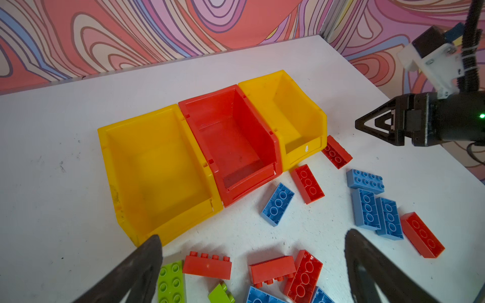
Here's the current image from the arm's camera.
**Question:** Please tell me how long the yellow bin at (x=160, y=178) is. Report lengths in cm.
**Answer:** 18.2 cm.

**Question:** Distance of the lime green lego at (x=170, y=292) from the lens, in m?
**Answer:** 0.223 m.

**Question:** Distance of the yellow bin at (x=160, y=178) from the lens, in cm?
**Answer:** 30.5 cm.

